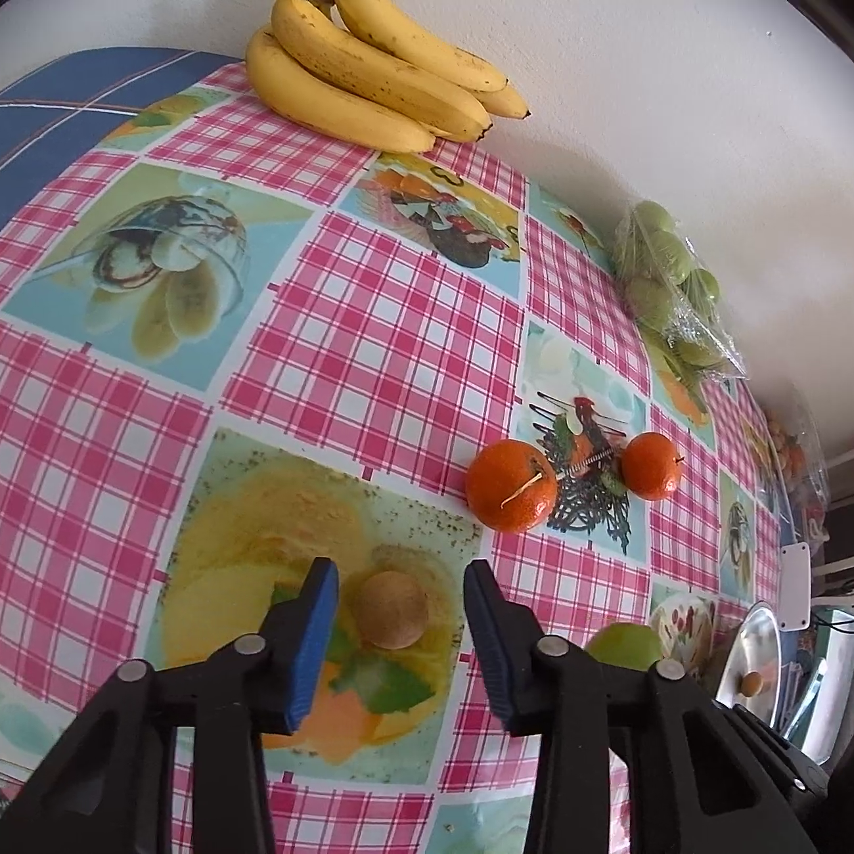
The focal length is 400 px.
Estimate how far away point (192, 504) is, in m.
0.124
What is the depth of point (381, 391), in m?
0.165
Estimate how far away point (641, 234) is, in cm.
24.9
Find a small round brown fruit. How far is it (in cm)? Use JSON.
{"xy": [391, 612], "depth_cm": 12.0}
